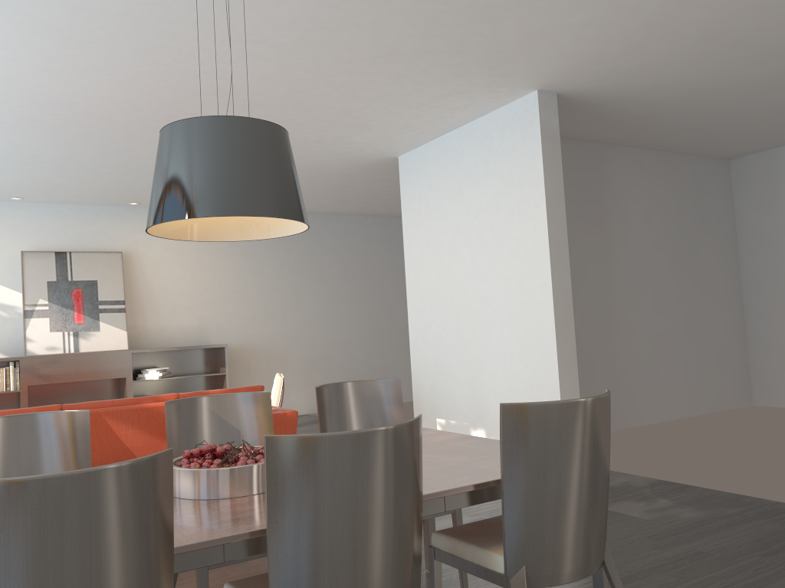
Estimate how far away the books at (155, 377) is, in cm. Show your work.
Endpoints: (136, 377), (170, 376)
Real span ~ 44.9 cm
Apparent span = sqrt((170 - 136)**2 + (377 - 376)**2) = 34 px
Focal length ~ 680 px
Distance from the camera = focal length * real span / apparent span = 680 * 44.9 / 34 = 898.0 cm
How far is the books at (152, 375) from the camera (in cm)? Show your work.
Endpoints: (137, 375), (171, 373)
Real span ~ 44.3 cm
Apparent span = sqrt((171 - 137)**2 + (375 - 373)**2) = 34 px
Distance from the camera = focal length * real span / apparent span = 680 * 44.3 / 34 = 886.0 cm
